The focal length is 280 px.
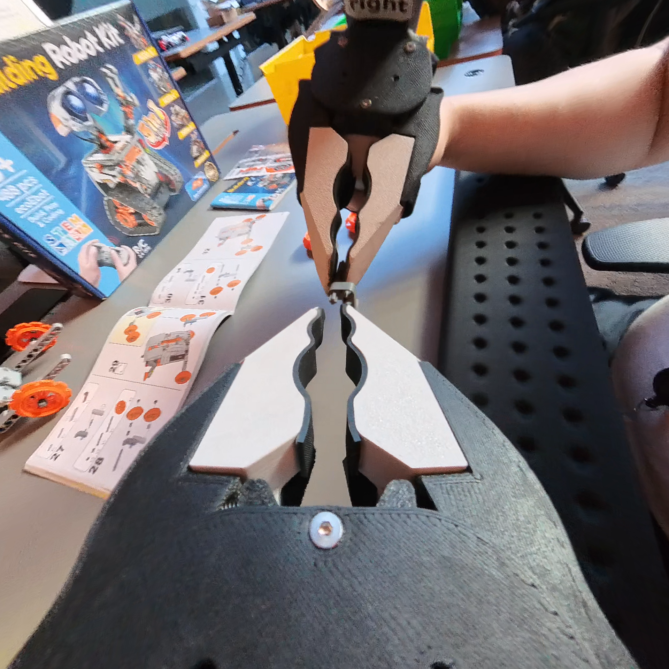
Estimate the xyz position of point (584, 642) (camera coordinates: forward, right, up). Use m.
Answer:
(0.041, 0.037, -0.045)

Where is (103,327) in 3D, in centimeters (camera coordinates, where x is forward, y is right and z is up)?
(34.1, -28.0, 0.8)

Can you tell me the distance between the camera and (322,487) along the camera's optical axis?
185 mm

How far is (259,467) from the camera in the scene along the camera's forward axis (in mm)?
65

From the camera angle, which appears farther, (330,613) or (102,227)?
(102,227)

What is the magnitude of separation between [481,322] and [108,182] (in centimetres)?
46.4

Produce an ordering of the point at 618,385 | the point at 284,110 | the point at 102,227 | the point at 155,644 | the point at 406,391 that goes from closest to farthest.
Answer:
the point at 155,644 < the point at 406,391 < the point at 618,385 < the point at 102,227 < the point at 284,110

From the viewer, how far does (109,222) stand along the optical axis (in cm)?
36.6

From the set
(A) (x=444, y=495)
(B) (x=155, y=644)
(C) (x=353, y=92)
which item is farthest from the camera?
(C) (x=353, y=92)

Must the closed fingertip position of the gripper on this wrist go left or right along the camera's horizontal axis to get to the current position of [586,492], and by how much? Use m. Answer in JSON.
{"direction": "right", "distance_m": 0.125}

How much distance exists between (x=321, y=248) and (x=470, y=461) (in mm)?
136

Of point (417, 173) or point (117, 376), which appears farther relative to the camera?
point (117, 376)

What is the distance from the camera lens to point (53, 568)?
19.3 centimetres

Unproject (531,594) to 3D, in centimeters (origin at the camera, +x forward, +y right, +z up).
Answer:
(4.3, 3.0, -4.0)

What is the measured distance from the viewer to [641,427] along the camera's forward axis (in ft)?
0.700

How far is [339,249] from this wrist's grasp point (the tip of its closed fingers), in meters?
0.192

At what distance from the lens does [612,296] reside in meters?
0.360

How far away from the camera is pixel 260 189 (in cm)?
45.9

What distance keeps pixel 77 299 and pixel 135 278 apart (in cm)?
8.5

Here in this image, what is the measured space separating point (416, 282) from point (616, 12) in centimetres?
111.9

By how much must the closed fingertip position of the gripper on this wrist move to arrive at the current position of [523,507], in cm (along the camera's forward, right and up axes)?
(-9.6, 3.9, -4.9)

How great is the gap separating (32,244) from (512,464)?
455mm

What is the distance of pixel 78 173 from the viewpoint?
0.330 m

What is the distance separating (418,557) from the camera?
4.7 cm

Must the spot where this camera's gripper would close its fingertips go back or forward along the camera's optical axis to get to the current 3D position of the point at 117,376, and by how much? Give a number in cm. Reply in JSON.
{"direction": "forward", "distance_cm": 12.5}

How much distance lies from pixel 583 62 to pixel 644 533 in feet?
4.166

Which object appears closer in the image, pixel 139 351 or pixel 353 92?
pixel 353 92
